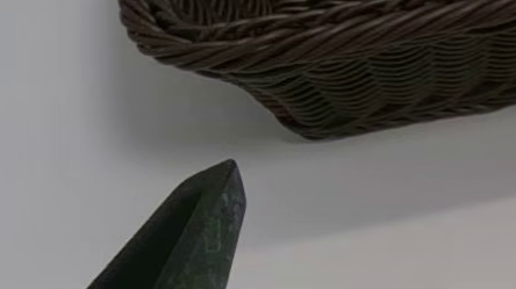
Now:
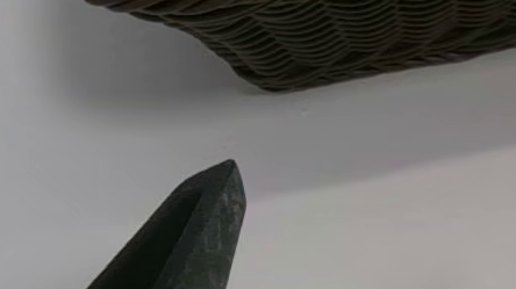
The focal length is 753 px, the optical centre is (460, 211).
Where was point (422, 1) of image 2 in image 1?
[455, 59]
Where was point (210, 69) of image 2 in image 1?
[257, 119]
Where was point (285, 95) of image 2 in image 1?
[324, 143]
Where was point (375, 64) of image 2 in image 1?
[409, 115]
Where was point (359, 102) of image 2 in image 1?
[393, 150]
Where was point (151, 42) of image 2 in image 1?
[200, 94]
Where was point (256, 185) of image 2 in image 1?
[298, 227]
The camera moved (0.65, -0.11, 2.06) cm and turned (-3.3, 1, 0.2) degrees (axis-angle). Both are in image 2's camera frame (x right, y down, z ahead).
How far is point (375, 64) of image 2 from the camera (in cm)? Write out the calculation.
In image 1: (409, 115)
Lens distortion: small
With the camera's turn undone = (409, 115) rotated by (3.3, -1, -0.2) degrees = (395, 71)
Shift in x = 395 − 375 = 20 px
Pixels from centre = 395 − 460 = -65 px
Depth = (focal length × move right − pixels from centre × move ahead) / shift = (753 × 0.65 − (-65) × 2.06) / 20 = (489.45 − (-133.9)) / 20 = 623.35 / 20 = 31.2 cm
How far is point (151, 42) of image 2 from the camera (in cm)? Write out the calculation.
In image 1: (200, 94)
Lens distortion: small
With the camera's turn undone = (200, 94) rotated by (3.3, -1, -0.2) degrees = (182, 49)
Shift in x = 182 − 151 = 31 px
Pixels from centre = 182 − 460 = -278 px
Depth = (focal length × move right − pixels from centre × move ahead) / shift = (753 × 0.65 − (-278) × 2.06) / 31 = (489.45 − (-572.68)) / 31 = 1062.13 / 31 = 34.3 cm
